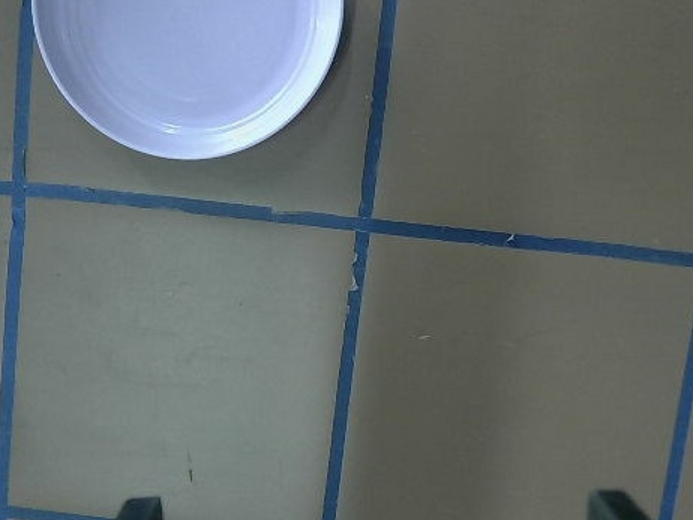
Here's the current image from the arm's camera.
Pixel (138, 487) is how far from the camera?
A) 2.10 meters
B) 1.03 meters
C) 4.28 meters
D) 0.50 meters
D

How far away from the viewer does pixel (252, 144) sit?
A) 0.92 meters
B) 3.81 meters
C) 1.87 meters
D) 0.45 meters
D

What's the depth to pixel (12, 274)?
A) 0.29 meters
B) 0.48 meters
B

